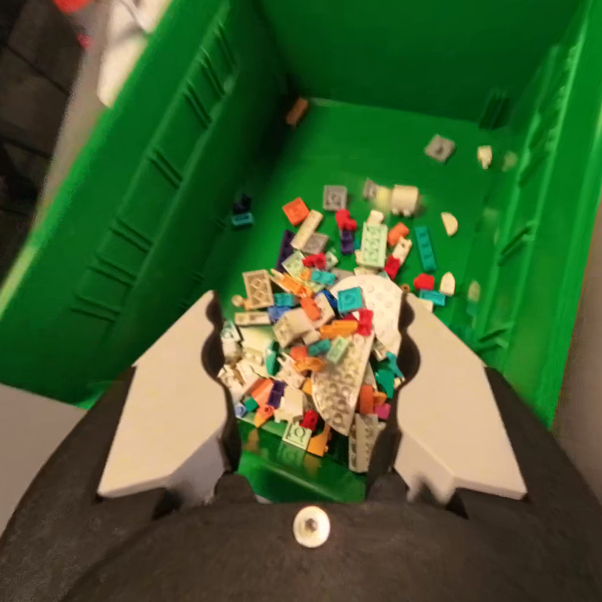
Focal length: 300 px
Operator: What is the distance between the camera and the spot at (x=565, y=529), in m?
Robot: Maybe 0.048 meters.
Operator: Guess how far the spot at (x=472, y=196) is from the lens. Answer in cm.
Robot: 21.3 centimeters.
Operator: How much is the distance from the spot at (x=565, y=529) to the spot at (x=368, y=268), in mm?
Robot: They're about 171 millimeters apart.
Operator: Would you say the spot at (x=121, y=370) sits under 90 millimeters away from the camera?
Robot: No.
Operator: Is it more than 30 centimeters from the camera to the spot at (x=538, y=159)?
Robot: No.
